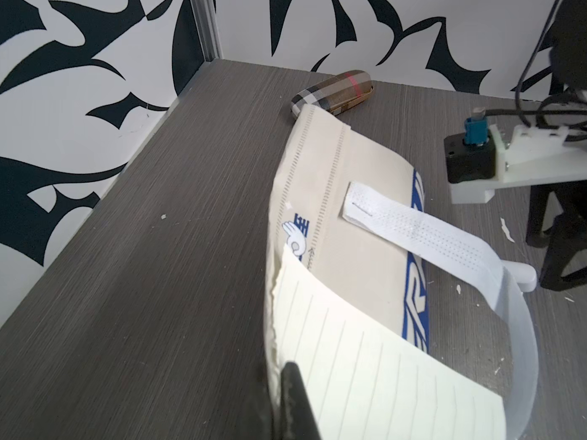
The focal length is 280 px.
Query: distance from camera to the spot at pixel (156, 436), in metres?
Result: 0.254
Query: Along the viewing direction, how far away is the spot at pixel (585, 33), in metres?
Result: 0.145
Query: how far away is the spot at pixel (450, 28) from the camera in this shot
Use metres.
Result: 0.538
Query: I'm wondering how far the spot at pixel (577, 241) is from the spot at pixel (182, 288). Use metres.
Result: 0.362
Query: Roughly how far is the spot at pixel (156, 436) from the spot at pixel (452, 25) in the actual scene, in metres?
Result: 0.718
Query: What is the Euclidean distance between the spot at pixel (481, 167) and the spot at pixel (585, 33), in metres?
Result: 0.089
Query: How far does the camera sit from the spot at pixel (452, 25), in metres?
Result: 0.533
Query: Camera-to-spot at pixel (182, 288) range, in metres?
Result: 0.334
